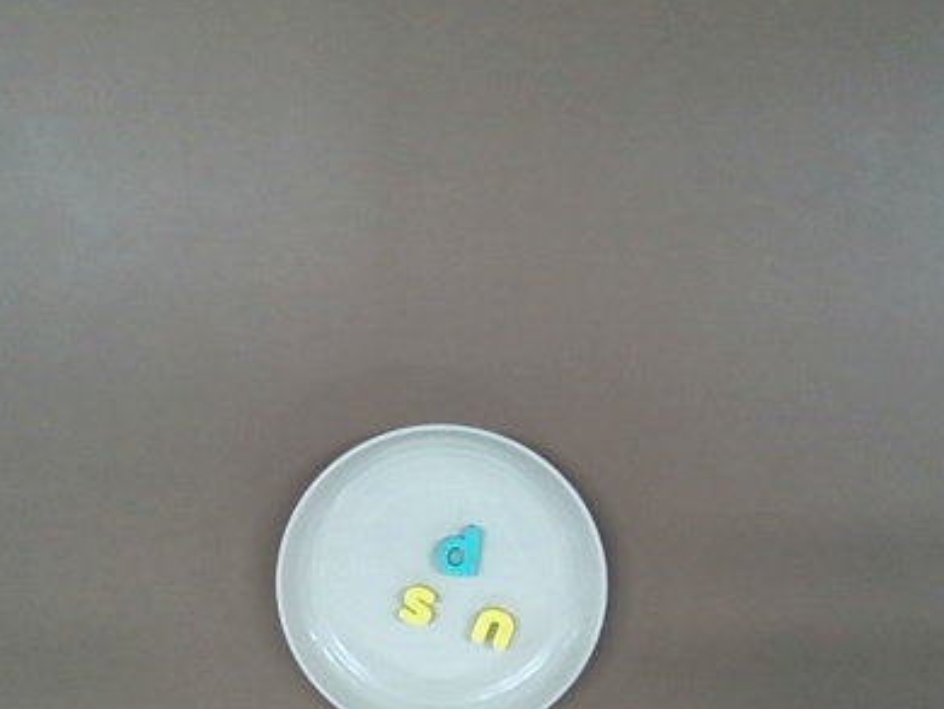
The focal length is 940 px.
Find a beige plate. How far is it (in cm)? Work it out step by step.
Position in the image: (337, 654)
Endpoints: (277, 584), (608, 584)
Size in pixels = 608 - 277 = 331 px
Real size ≈ 20.0 cm
Depth = focal length · real size / size in pixels = 940 · 20.0 / 331 = 56.8 cm
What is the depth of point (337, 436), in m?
0.575
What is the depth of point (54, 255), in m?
0.566
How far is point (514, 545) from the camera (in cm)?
57.4
